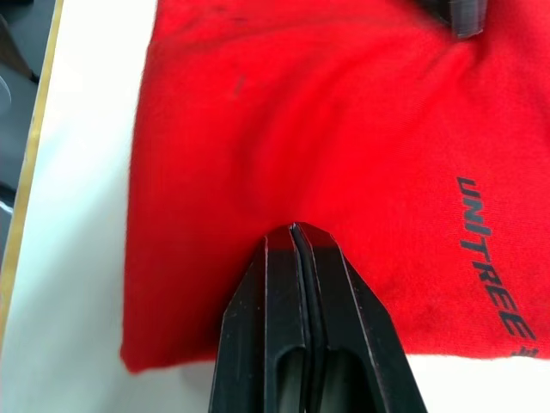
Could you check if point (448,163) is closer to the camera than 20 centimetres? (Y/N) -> Y
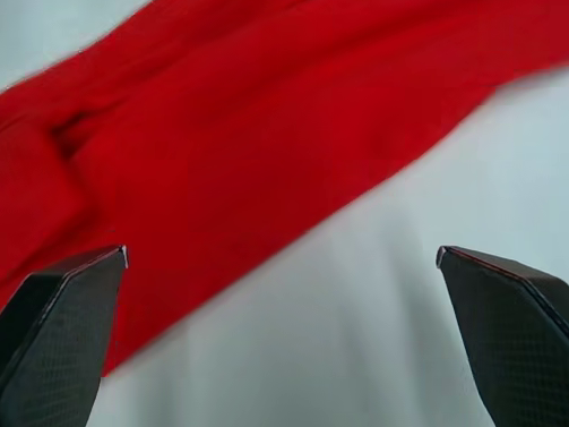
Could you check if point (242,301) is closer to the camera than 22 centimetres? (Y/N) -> Y
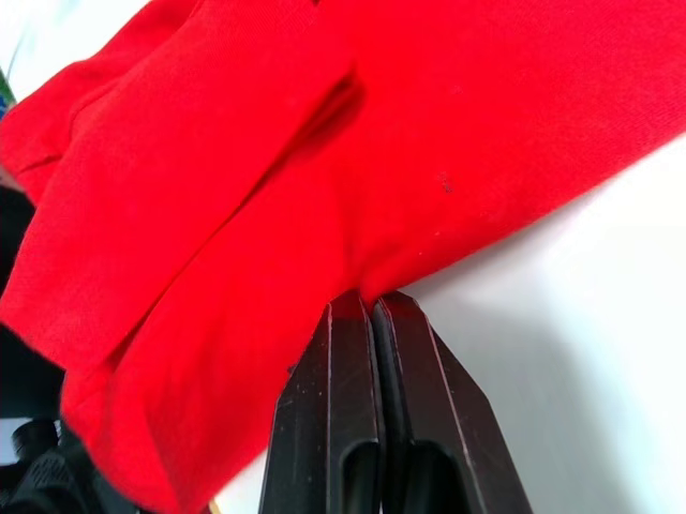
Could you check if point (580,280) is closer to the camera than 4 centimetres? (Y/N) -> N
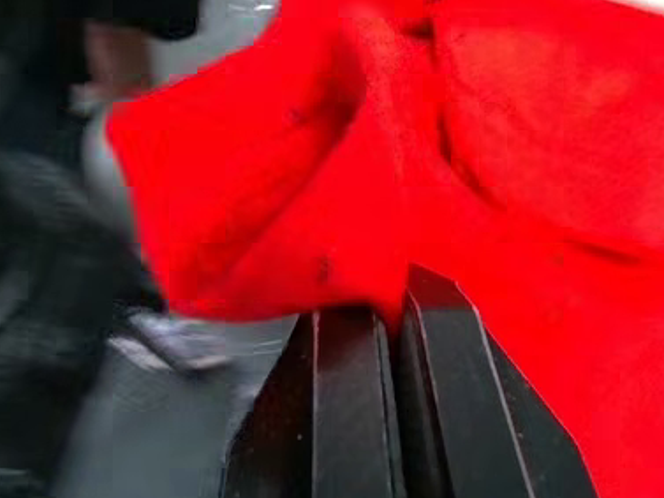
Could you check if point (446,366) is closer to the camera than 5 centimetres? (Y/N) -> N
